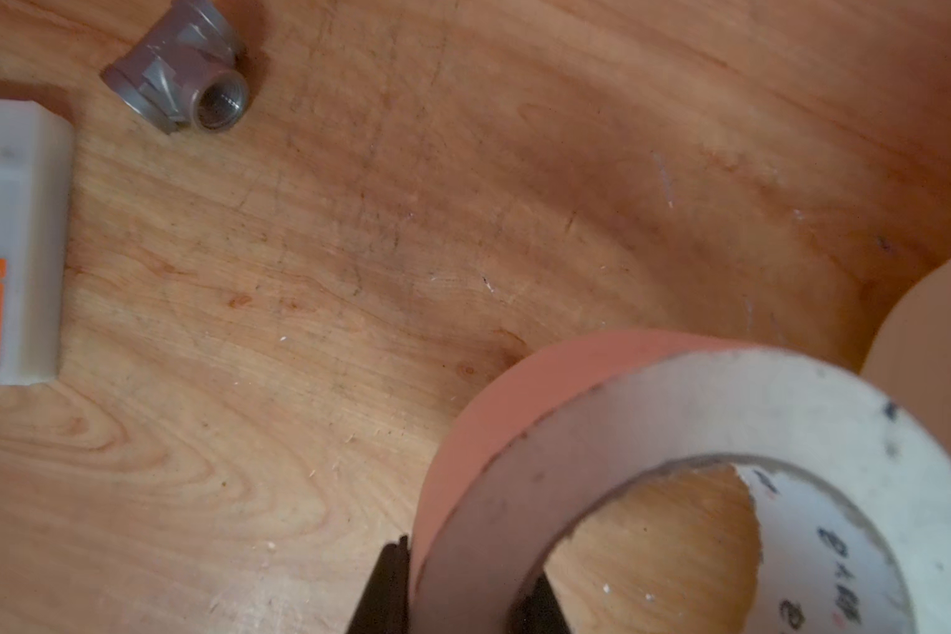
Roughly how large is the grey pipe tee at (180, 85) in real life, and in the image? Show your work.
True size ≈ 4.4 cm
Opposite edges: (147, 121), (232, 30)
Apparent size = √((232 - 147)² + (121 - 30)²) = 125 px
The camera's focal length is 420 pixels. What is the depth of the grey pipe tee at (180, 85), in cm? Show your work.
Depth = focal length · true size / apparent size = 420 · 4.4 / 125 = 14.8 cm
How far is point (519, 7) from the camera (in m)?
0.181
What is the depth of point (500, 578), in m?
0.071
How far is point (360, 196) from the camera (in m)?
0.174
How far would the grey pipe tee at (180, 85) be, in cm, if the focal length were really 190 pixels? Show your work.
Depth = focal length · true size / apparent size = 190 · 4.4 / 125 = 6.7 cm
